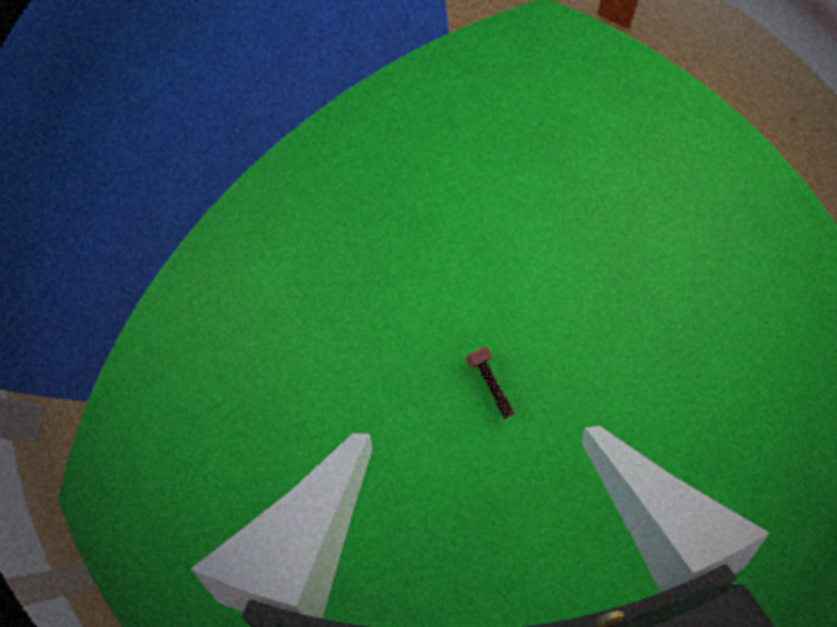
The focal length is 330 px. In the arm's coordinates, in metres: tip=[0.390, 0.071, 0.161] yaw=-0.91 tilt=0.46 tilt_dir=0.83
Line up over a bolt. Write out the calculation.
Bolt: at (490, 380)
Going straight down, the gripper lands at: (479, 424)
Offset right in the picture ≈ 0.006 m
Offset up in the picture ≈ 0.026 m
Picture right, in the arm's axes = (cos(yaw), sin(yaw)) = (cos(-0.91), sin(-0.91)) = (0.614, -0.790)
Picture up, in the arm's axes = (-sin(yaw), cos(yaw)) = (0.790, 0.614)
Move = offset right · picture right + offset up · picture up = 0.006 · (0.614, -0.790) + 0.026 · (0.790, 0.614) = (0.024, 0.011) m
Goal = tip + move = (0.390, 0.071) + (0.024, 0.011) = (0.414, 0.082) m
Length of the move = √(0.024² + 0.011²) = 0.026 m
Lined up already (within 0.02 m)? 0.026 ≥ 0.02, so no
